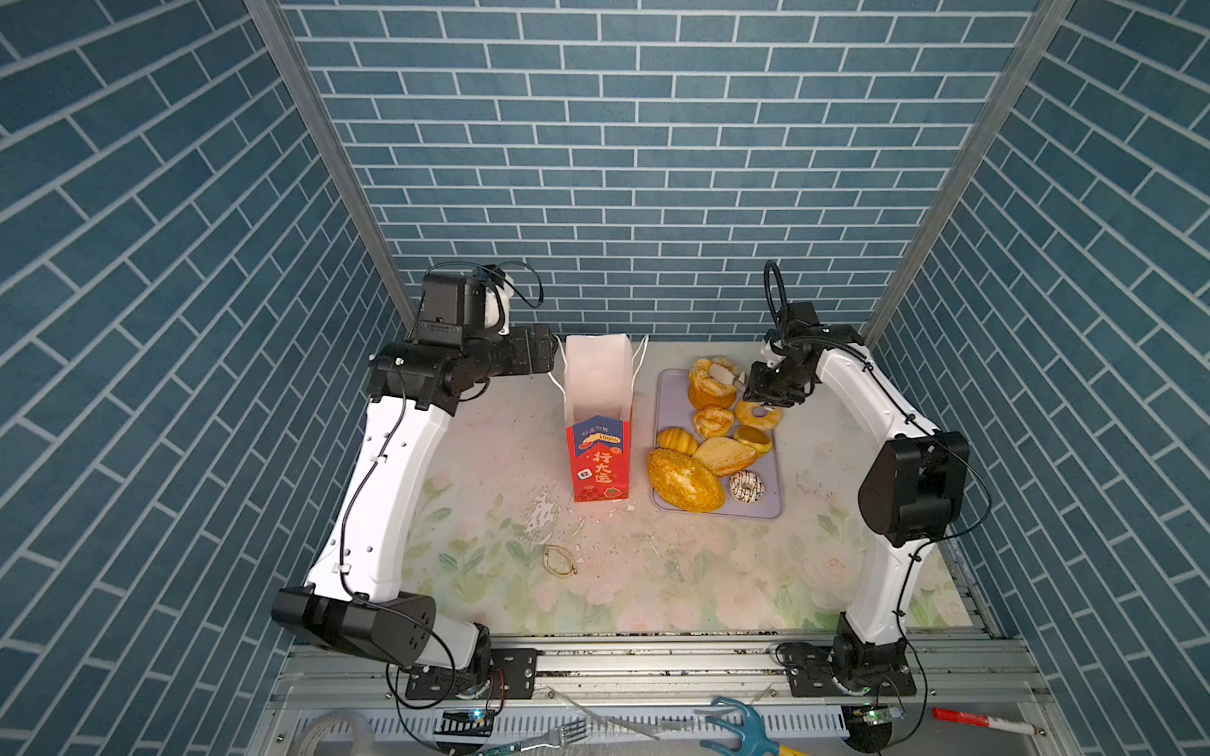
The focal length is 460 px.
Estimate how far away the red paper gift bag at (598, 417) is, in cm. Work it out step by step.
True size ≈ 34.7 cm
Endpoints: (598, 331), (598, 503)
Apparent size = 503 - 331 = 172 px
Depth = focal length × true size / apparent size = 460 × 34.7 / 172 = 92.8 cm
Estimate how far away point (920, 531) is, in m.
0.569
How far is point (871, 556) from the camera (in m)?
0.604
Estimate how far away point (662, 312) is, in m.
1.199
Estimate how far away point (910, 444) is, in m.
0.524
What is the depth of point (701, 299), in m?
1.176
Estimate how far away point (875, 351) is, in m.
1.270
